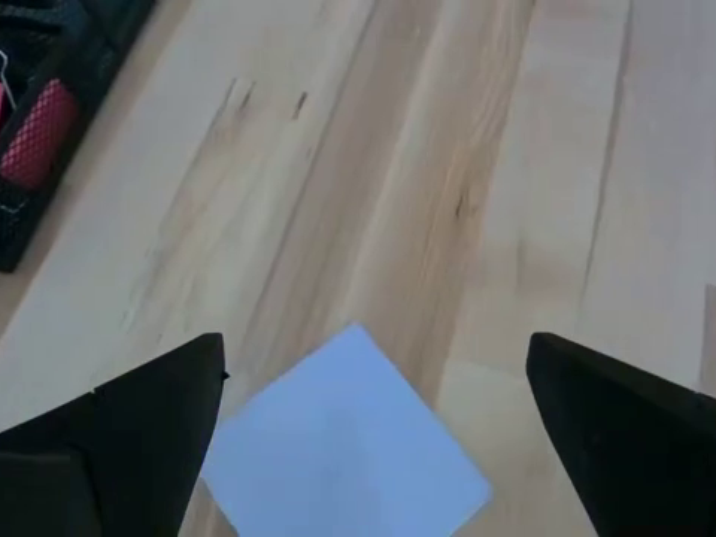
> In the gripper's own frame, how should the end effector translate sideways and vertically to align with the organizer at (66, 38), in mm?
127 mm to the left, then 80 mm up
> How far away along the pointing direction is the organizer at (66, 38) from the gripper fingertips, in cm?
approx. 13 cm
